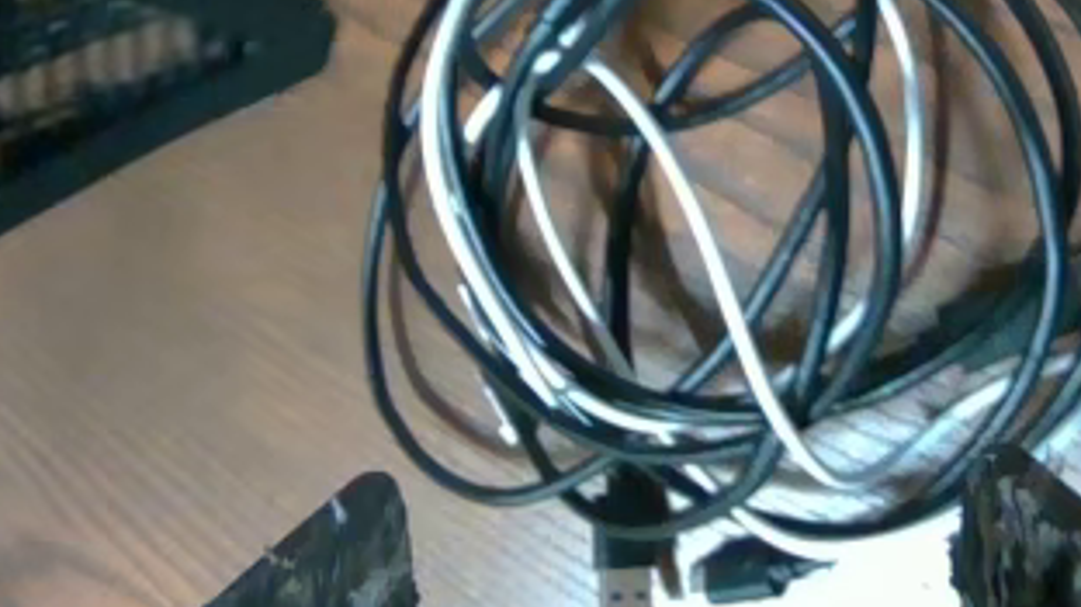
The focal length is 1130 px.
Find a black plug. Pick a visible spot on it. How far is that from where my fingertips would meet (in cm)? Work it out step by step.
Where the fingertips would meet: pixel (648, 574), depth ≈ 9.5 cm
Black plug: pixel (750, 567), depth ≈ 25.2 cm
Forward = object depth - fingertip depth = 25.2 - 9.5 = 15.7 cm
Right of the fingertips ≈ 2.2 cm
Down from the fingertips ≈ 5.6 cm
Straight-line distance = √(forward² + right² + down²) = √(15.7² + 2.2² + 5.6²) = 16.8 cm
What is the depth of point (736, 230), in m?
0.26
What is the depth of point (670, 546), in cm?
26.9
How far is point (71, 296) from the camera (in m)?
0.39
